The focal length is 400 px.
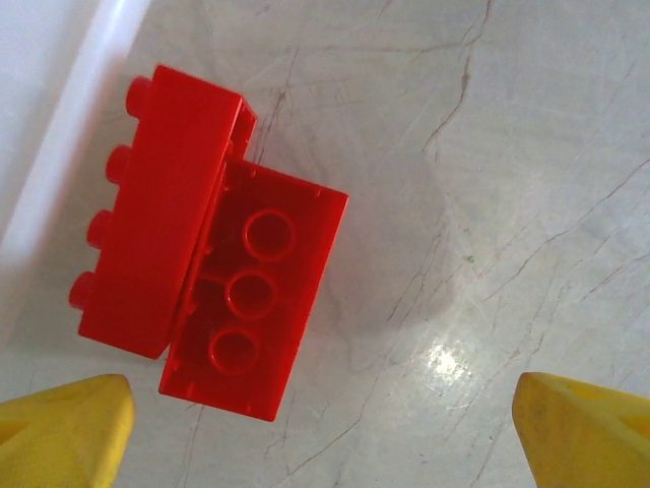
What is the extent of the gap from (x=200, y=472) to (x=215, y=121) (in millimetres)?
114

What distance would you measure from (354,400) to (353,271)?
0.044 m

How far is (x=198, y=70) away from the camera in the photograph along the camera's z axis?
0.364 feet

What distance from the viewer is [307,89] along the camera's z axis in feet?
0.373

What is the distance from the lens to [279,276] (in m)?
0.101

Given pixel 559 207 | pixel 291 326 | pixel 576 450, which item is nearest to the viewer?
pixel 576 450

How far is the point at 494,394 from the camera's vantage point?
13.5cm

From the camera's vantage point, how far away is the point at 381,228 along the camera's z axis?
12.2 centimetres

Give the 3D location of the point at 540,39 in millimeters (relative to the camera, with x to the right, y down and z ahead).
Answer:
(65, -60, 116)

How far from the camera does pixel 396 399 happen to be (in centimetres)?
13.2

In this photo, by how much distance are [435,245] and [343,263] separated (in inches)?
1.15

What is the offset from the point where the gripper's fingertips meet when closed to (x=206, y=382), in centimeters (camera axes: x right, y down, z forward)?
(-3.0, 0.1, 1.2)

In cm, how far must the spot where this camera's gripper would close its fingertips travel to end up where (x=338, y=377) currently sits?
3.8

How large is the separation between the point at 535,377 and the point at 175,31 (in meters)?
0.125

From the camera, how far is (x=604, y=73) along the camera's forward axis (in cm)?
11.8

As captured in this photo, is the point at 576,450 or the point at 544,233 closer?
the point at 576,450

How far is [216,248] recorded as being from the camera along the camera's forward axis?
0.100 m

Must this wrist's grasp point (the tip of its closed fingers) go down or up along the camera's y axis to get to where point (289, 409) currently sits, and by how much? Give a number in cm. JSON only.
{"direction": "down", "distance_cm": 1.9}

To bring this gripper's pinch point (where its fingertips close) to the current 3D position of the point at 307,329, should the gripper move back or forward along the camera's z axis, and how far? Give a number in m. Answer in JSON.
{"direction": "forward", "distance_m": 0.034}

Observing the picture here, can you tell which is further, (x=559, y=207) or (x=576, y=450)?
(x=559, y=207)

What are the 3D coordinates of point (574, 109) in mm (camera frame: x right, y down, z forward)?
(77, -41, 120)

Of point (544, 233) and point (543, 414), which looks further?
point (544, 233)

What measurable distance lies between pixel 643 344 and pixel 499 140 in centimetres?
8.8

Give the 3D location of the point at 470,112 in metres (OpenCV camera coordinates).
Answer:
(0.045, -0.040, 0.118)

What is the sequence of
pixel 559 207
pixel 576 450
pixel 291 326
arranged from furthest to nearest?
pixel 559 207, pixel 291 326, pixel 576 450

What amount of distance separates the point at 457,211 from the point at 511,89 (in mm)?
39

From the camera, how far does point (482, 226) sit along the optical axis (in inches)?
4.89
